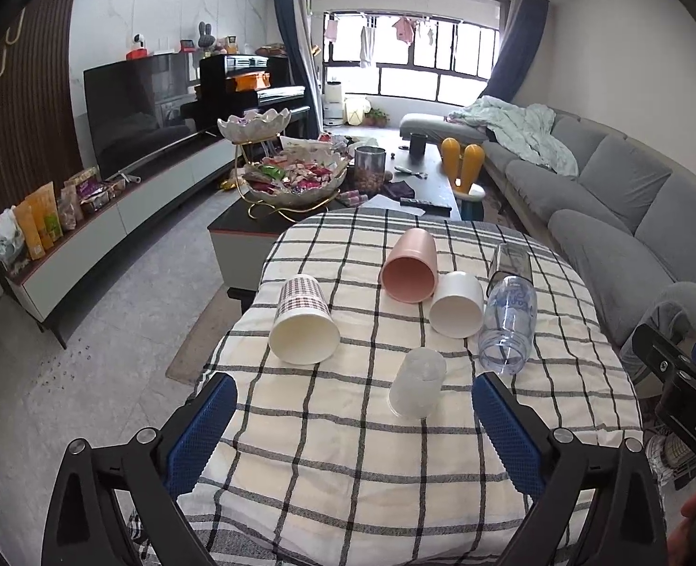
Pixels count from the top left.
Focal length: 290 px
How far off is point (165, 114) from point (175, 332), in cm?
163.9cm

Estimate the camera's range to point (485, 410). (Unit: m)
0.091m

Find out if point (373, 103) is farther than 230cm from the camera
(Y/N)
Y

